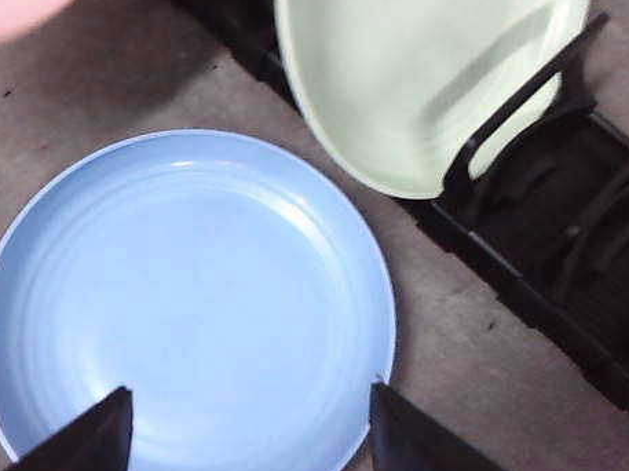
Q: With a tolerance of 3 cm, is the gripper pointed at the blue plate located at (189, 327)?
A: no
Q: What advance is still needed to bring the fingertips level with the blue plate? Tell me briefly.
A: Approx. 17.8 cm.
